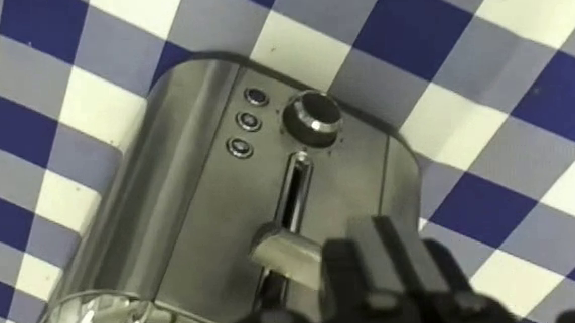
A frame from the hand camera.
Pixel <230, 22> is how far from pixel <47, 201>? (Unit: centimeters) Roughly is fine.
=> 18
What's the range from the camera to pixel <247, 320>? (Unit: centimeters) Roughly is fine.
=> 12
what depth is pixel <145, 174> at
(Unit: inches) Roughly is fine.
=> 12
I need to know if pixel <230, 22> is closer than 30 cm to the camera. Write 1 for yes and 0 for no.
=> 0
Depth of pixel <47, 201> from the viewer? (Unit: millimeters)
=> 466
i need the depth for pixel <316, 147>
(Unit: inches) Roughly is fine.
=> 14
